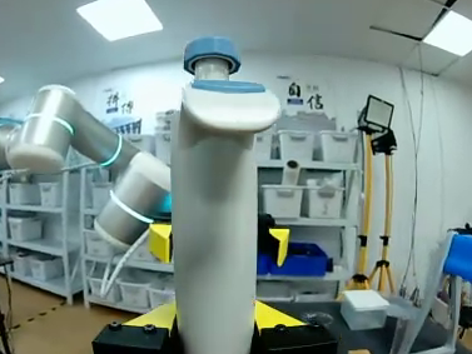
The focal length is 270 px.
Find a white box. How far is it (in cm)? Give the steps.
Position in the image: (282, 198)
Opposite edges: (283, 185), (283, 218)
Span in pixels = 218 - 185 = 33 px
Real span ~ 23.3 cm
Distance from the camera = focal length * real span / span in pixels = 270 * 23.3 / 33 = 190.6 cm
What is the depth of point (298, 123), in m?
2.357
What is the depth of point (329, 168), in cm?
183.1
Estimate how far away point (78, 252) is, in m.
2.473
